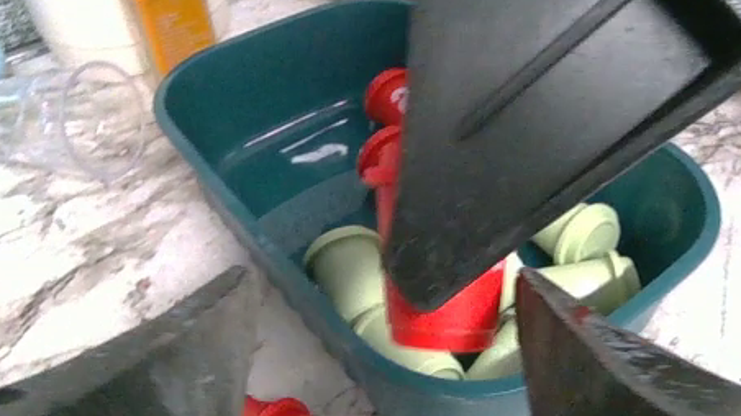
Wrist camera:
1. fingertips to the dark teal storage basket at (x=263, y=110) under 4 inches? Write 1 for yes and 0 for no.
0
